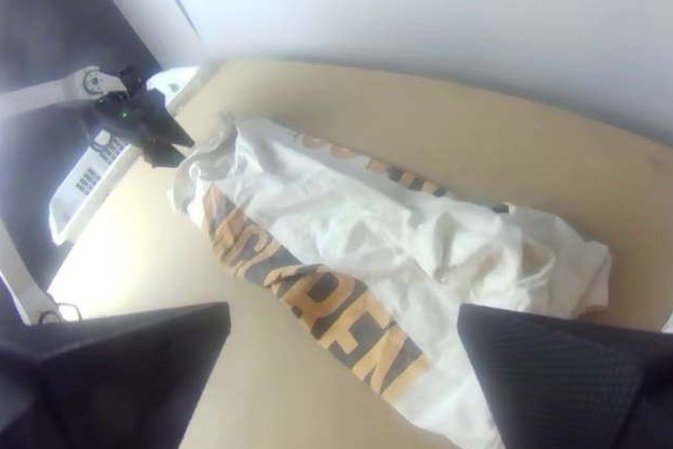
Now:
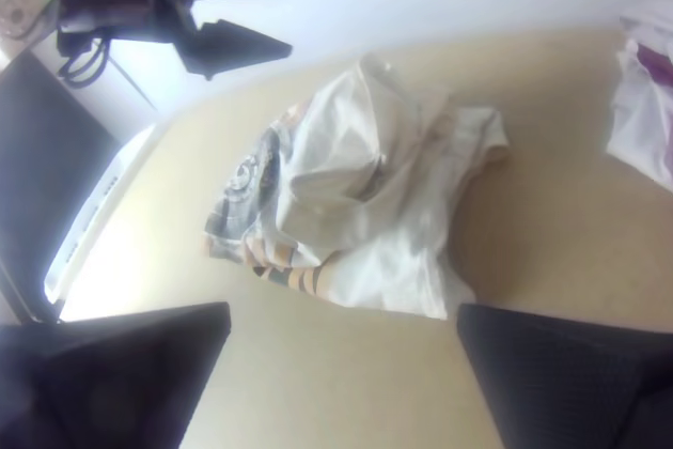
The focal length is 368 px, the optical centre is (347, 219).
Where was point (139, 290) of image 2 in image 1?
[159, 280]
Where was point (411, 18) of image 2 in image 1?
[517, 55]
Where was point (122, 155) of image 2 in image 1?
[154, 82]
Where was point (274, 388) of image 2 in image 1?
out of view
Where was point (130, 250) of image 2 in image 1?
[152, 223]
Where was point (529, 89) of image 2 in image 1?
[621, 216]
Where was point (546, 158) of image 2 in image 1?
[612, 312]
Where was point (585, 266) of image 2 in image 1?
hidden
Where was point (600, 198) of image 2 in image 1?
hidden
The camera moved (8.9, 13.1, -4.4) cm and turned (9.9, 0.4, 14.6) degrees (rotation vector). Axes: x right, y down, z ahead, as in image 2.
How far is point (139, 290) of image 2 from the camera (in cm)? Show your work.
Same point in image 1: (159, 280)
Lens distortion: too large to triangulate
Estimated depth: about 51.5 cm
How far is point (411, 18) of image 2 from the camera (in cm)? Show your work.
Same point in image 1: (517, 55)
Lens distortion: too large to triangulate
Estimated depth: about 59.1 cm
